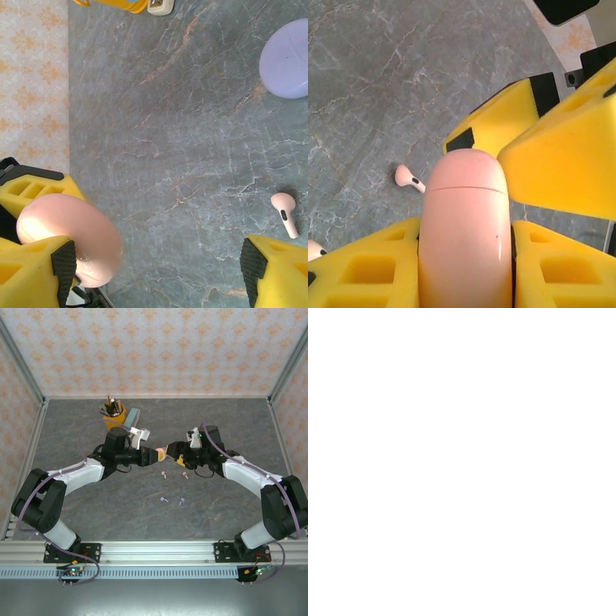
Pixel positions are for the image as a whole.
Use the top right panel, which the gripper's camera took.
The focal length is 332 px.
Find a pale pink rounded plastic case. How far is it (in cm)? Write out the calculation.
Position in the image: (465, 207)
Endpoints: (420, 232), (511, 232)
Span in the image = 511 - 420 = 91 px
Actual span: about 1.9 cm
Depth = focal length * actual span / span in the image = 332 * 1.9 / 91 = 6.9 cm
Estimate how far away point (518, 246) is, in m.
0.073
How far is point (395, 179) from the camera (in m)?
0.258
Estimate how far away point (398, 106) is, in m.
0.292
